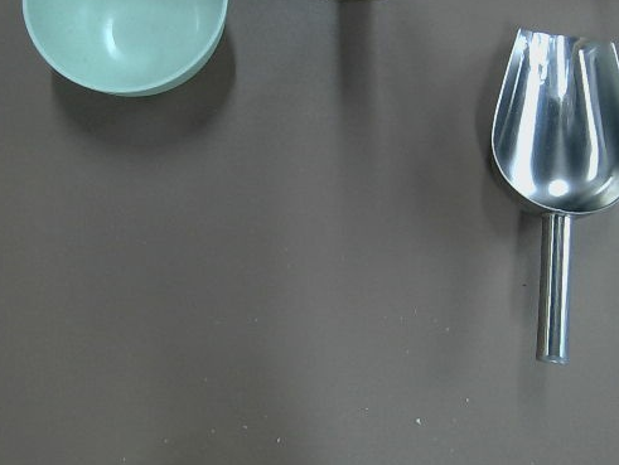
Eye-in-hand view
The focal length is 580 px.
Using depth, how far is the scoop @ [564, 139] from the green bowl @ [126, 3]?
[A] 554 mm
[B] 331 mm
B
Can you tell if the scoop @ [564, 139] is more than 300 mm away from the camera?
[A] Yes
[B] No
A
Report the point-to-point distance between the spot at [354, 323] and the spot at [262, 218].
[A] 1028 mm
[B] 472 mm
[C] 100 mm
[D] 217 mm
C
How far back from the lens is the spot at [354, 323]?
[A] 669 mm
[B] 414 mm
B
